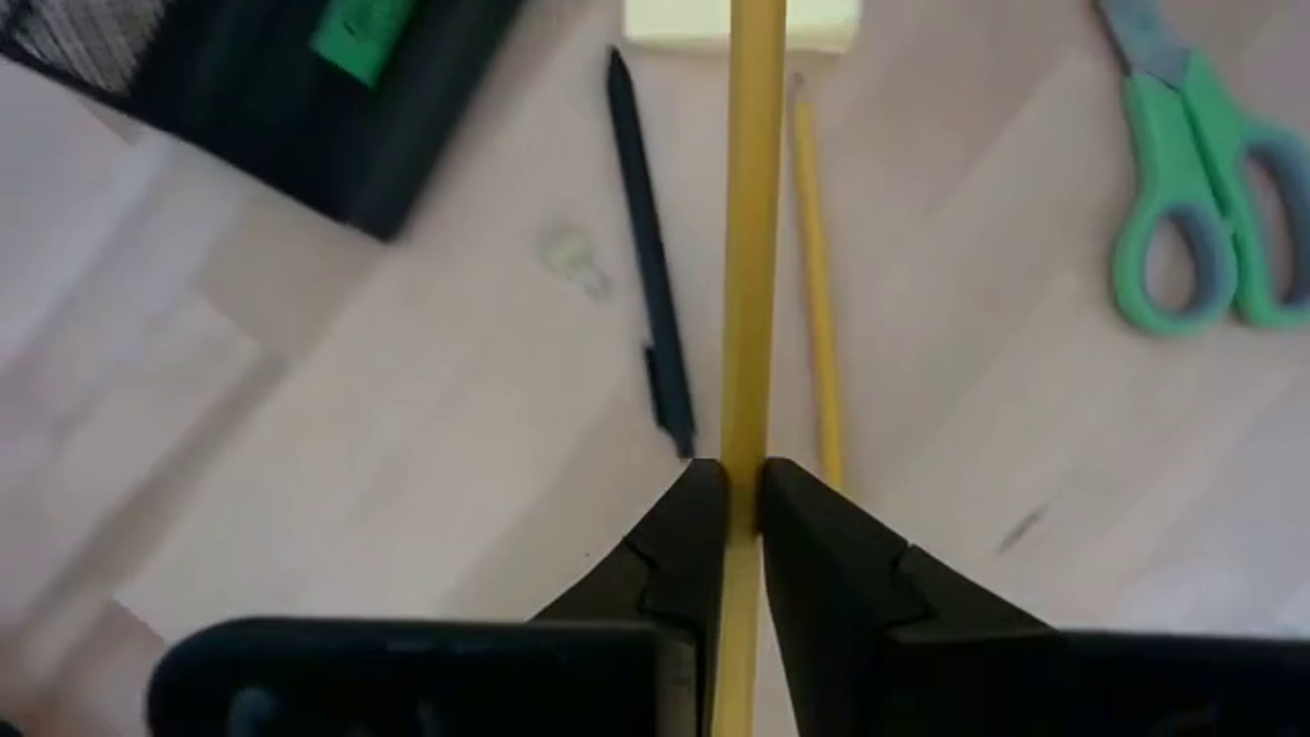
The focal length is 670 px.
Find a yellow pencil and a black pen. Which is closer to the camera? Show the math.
Yellow pencil: at (748, 244), depth ~ 8.9 cm
Black pen: at (645, 244), depth ~ 22.8 cm
Comparison: 8.9 < 22.8
Answer: yellow pencil
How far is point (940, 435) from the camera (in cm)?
23.6
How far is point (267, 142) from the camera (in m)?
0.221
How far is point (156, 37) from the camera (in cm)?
21.6
